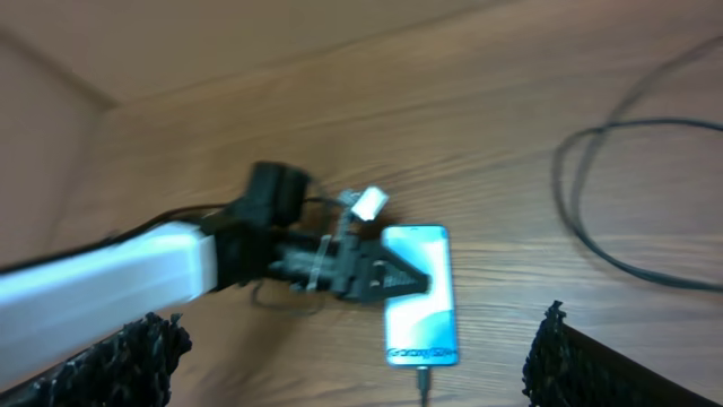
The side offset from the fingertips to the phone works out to sixty-eight millimetres right.
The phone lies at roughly four hundred six millimetres from the camera.
